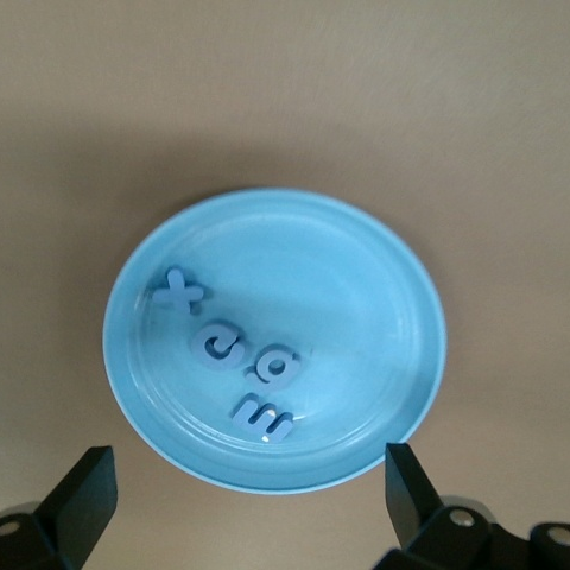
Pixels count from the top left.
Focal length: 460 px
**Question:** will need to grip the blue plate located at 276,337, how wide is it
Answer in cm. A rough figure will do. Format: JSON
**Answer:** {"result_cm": 20}

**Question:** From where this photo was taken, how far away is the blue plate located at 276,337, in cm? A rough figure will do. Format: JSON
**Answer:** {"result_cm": 28}

